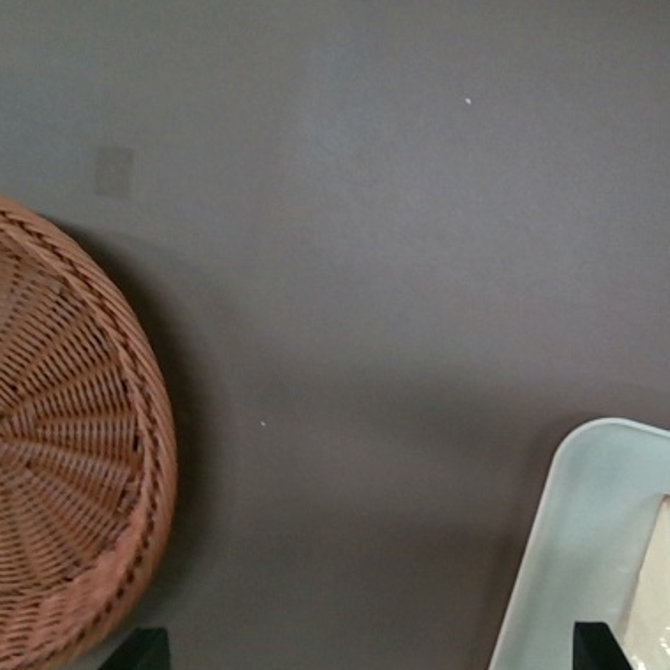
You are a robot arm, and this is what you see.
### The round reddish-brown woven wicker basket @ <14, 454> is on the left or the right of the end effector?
Left.

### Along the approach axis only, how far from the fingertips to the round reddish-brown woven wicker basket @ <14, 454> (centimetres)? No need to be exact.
26 cm.

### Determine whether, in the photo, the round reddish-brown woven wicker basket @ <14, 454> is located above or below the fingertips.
Above.

